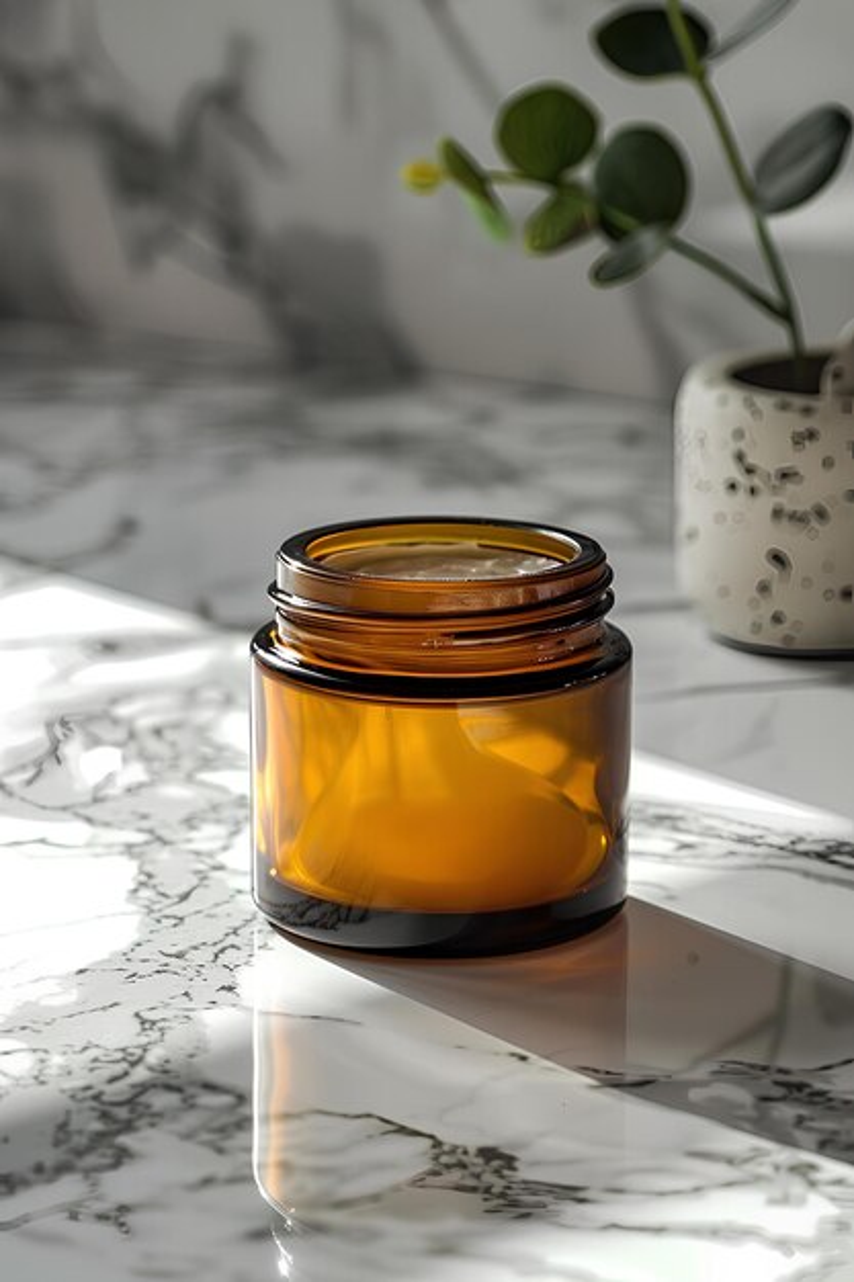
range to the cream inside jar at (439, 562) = 22.1 in
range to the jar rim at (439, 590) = 21.0 in
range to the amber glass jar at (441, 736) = 20.9 in
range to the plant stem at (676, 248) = 29.1 in
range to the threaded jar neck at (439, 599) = 21.0 in
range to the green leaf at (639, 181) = 28.6 in
